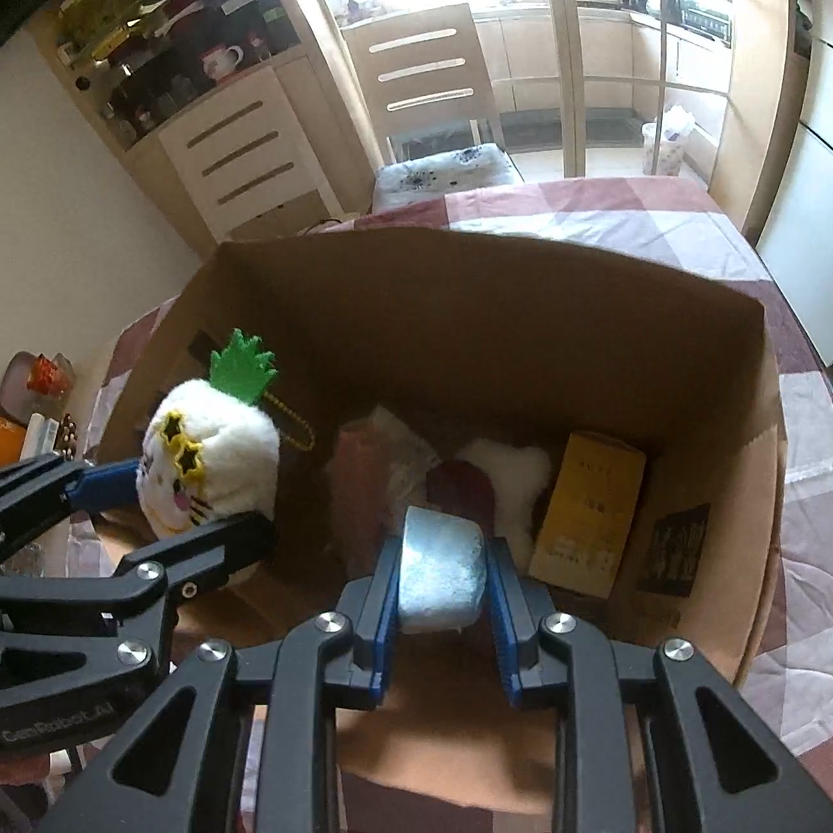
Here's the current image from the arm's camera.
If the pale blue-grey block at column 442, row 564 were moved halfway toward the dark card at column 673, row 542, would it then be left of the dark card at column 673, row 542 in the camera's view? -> Yes
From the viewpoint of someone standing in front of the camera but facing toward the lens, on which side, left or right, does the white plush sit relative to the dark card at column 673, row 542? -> Right
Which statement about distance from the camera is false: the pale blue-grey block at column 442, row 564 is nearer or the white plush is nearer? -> The white plush is nearer
